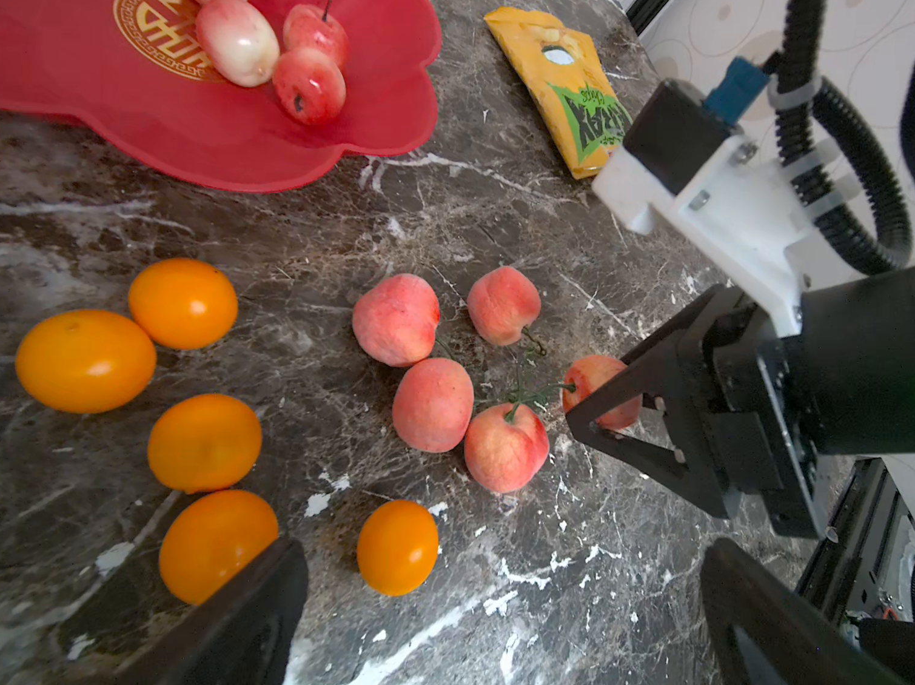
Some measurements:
the red fruit bowl seen at (65, 42) distance from the pink fruit seen at (436, 395): 0.222 m
farther from viewpoint the snack bag vs the pink fruit seen at (436, 395): The snack bag
the pink fruit seen at (436, 395) width, estimated: 0.035 m
